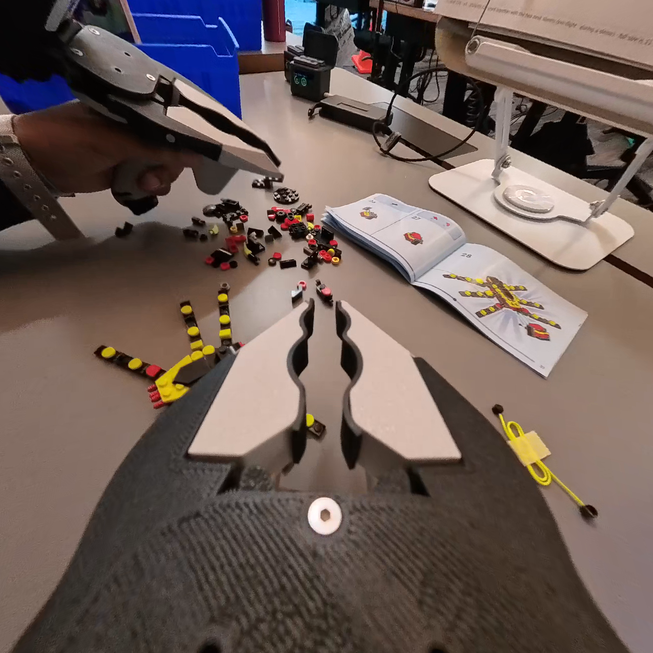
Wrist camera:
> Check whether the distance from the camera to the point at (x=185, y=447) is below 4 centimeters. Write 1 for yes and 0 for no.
0
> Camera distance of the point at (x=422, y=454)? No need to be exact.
6 centimeters
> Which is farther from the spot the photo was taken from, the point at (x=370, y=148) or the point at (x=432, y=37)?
the point at (x=432, y=37)
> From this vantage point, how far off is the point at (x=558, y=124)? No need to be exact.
146 centimeters
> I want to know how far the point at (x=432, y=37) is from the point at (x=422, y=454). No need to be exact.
242 centimeters
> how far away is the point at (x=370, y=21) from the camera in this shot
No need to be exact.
238 centimeters
